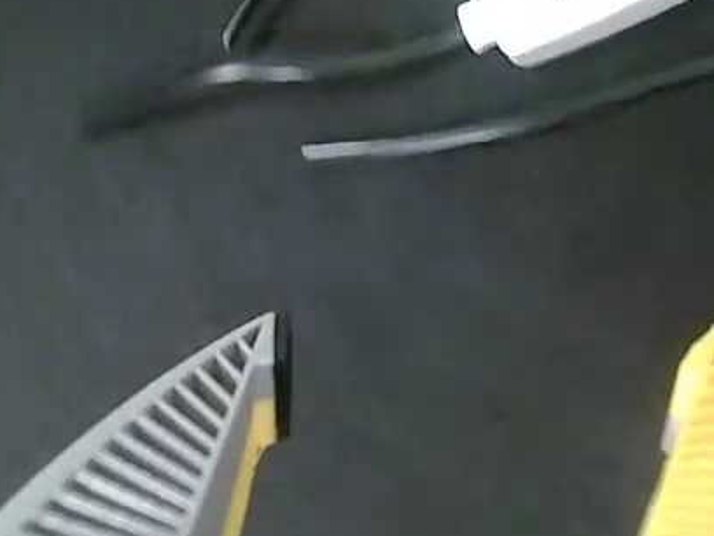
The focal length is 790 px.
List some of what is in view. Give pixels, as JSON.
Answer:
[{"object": "cords", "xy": [571, 112]}]

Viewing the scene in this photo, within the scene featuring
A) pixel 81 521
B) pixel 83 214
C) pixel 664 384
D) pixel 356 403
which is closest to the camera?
pixel 81 521

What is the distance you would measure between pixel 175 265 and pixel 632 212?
4.92 inches

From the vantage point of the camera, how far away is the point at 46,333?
0.246 m

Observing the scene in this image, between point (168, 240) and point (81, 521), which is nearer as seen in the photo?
point (81, 521)

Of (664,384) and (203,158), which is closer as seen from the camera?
(664,384)

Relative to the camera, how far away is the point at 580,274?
0.193m

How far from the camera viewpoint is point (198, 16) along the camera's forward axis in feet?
0.749

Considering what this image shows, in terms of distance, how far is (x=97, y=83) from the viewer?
24.0cm

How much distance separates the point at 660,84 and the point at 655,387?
7.0 centimetres

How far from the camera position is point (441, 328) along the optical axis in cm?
20.5

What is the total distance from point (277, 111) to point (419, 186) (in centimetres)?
4.7

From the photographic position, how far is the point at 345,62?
0.212 meters

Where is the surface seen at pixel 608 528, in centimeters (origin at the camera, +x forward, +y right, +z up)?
(19.2, 5.8, -6.0)

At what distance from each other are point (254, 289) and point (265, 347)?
10.5 centimetres

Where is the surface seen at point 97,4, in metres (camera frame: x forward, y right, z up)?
(0.240, -0.081, 0.082)

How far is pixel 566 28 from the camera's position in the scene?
179mm

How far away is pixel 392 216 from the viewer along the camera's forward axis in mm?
209
